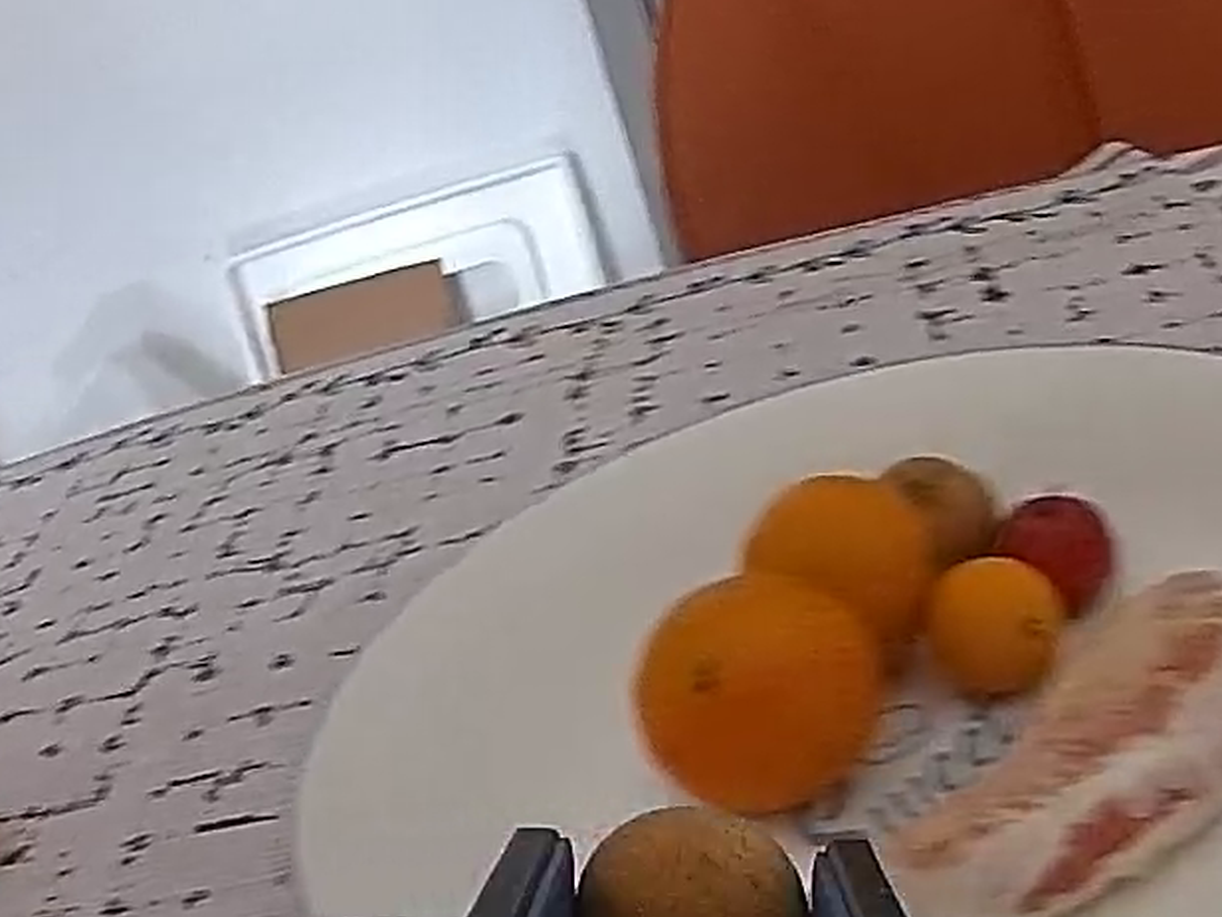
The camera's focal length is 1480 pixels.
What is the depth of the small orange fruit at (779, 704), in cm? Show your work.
True span ≈ 4.0 cm
Edge pixels: (650, 640), (867, 748)
Span in the image = sqrt((867 - 650)^2 + (748 - 640)^2) = 242 px
Depth = focal length * true span / span in the image = 1480 * 4.0 / 242 = 24.5 cm
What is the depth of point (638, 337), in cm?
50.0
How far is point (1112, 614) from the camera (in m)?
0.275
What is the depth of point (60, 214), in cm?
178.9
